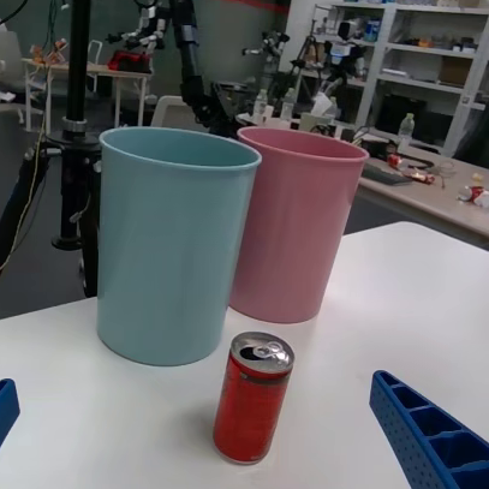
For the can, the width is 0.049 m.
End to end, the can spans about 0.113 m.
